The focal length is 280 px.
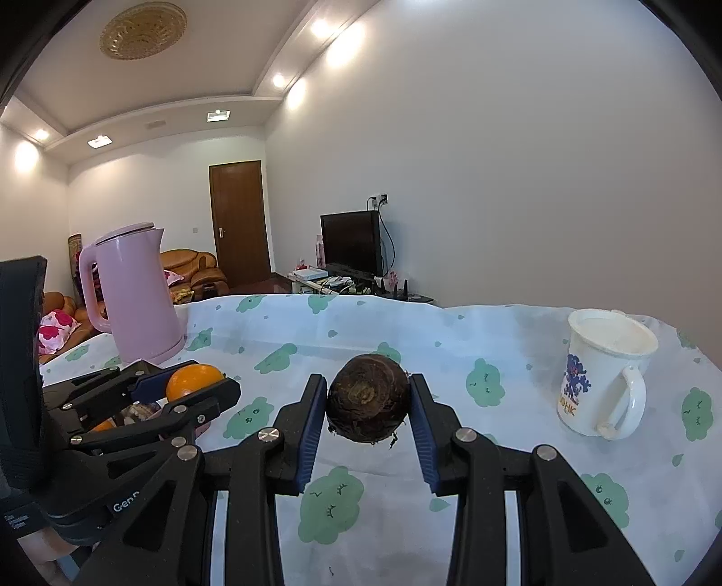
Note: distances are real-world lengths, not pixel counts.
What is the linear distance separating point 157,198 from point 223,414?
14.674 feet

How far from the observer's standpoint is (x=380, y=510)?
15.3 cm

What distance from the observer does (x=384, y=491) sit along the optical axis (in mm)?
168

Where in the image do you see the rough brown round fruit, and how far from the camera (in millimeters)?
(367, 404), 104 millimeters

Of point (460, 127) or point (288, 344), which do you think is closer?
point (288, 344)

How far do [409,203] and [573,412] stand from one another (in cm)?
160.2

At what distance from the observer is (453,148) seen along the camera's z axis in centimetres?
122.7

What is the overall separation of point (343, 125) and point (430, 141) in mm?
1009

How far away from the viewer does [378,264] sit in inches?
71.17

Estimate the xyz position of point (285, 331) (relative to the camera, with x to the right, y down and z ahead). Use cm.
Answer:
(-11.6, 3.1, 39.4)

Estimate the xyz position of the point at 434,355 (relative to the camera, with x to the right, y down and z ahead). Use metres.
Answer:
(0.083, 0.053, 0.319)

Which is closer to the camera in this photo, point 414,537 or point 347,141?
point 414,537

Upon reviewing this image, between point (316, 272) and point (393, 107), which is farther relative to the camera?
point (316, 272)

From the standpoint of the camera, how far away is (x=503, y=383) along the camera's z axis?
0.903 ft

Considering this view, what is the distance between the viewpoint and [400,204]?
5.489 ft

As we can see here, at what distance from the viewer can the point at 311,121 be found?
2.351 metres

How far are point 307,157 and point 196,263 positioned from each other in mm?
2111

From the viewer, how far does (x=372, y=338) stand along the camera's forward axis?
35.6cm
